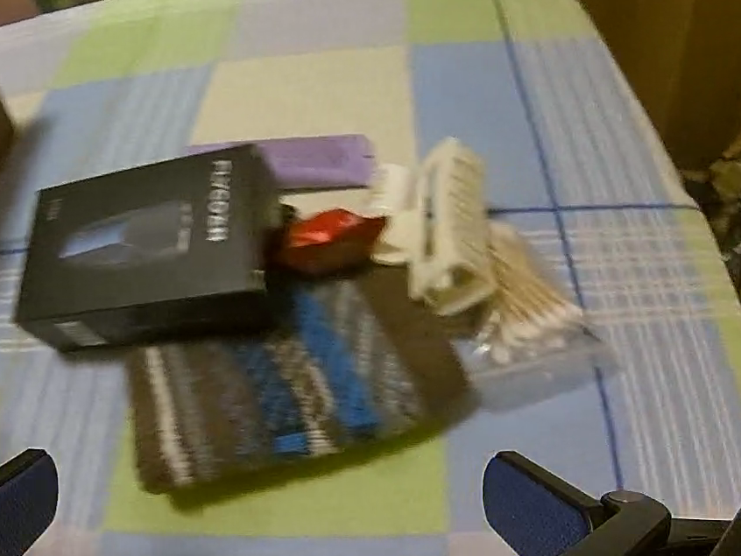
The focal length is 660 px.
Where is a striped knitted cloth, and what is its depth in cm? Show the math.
Location: (357, 367)
Edge pixels: (134, 417), (444, 332)
Span in pixels = √((444 − 134)² + (417 − 332)²) = 321 px
Actual span ≈ 14.0 cm
Depth = focal length × actual span ÷ span in pixels = 660 × 14.0 ÷ 321 = 28.8 cm
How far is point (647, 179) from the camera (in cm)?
33.6
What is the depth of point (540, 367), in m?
0.281
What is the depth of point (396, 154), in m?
0.381
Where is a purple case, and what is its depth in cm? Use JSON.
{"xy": [304, 161], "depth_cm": 36.7}
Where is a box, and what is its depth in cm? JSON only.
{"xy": [148, 252], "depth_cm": 29.1}
